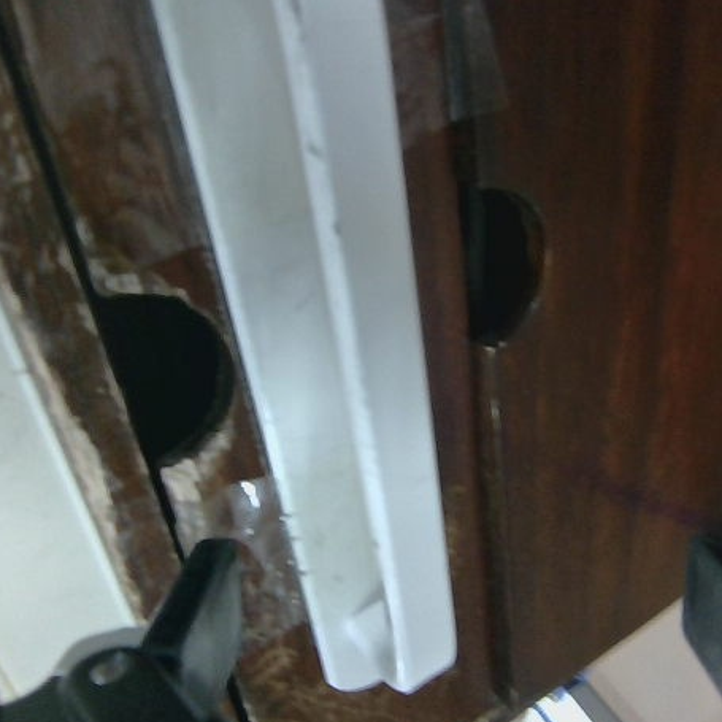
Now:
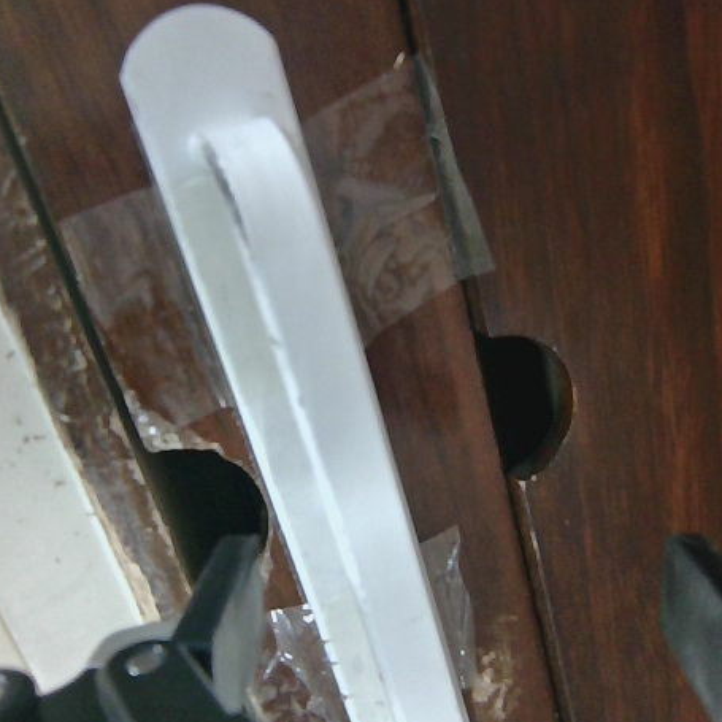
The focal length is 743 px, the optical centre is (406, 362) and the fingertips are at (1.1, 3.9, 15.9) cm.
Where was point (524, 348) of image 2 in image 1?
[501, 205]
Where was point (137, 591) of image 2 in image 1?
[79, 462]
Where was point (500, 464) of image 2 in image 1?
[467, 329]
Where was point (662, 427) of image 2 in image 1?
[616, 299]
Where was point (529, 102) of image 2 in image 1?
out of view
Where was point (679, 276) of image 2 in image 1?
[651, 142]
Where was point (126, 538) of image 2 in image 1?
[71, 400]
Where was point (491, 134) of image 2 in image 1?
out of view
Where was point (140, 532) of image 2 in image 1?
[88, 393]
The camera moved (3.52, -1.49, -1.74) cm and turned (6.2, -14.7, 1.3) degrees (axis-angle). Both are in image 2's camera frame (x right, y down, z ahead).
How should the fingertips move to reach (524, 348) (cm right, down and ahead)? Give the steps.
Same point in image 1: (501, 205)
Lens distortion: small
With the camera's turn undone = (501, 205) rotated by (-6.2, 14.7, -1.3) degrees = (700, 276)
Shift in x = 700 - 524 = 176 px
Pixels from centre = 700 - 406 = 294 px
Depth = (focal length × move right - pixels from centre × move ahead) / shift = (743 × 3.52 - 294 × (-1.74)) / 176 = (2615.36 - (-511.56)) / 176 = 3126.92 / 176 = 17.8 cm
Right of the camera = (x - centre x) × depth / focal length = (524 - 406) × 17.8 / 743 = 2.8 cm
Down from the camera = (y - centre y) × depth / focal length = (348 - 362) × 17.8 / 743 = -0.3 cm
Offset = (right, down, depth) - fingertips = (2.8, -0.3, 17.8) - (1.1, 3.9, 15.9) = (1.7, -4.2, 1.9) cm
Between the fingers? no
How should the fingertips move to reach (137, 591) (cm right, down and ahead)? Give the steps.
Same point in image 1: (79, 462)
Lens distortion: small
With the camera's turn undone = (79, 462) rotated by (-6.2, 14.7, -1.3) degrees = (287, 540)
Shift in x = 287 - 137 = 150 px
Pixels from centre = 287 - 406 = -119 px
Depth = (focal length × move right - pixels from centre × move ahead) / shift = (743 × 3.52 - (-119) × (-1.74)) / 150 = (2615.36 - 207.06) / 150 = 2408.3 / 150 = 16.1 cm
Right of the camera = (x - centre x) × depth / focal length = (137 - 406) × 16.1 / 743 = -5.8 cm
Down from the camera = (y - centre y) × depth / focal length = (591 - 362) × 16.1 / 743 = 5.0 cm
Offset = (right, down, depth) - fingertips = (-5.8, 5.0, 16.1) - (1.1, 3.9, 15.9) = (-6.9, 1.1, 0.2) cm
Between the fingers? no
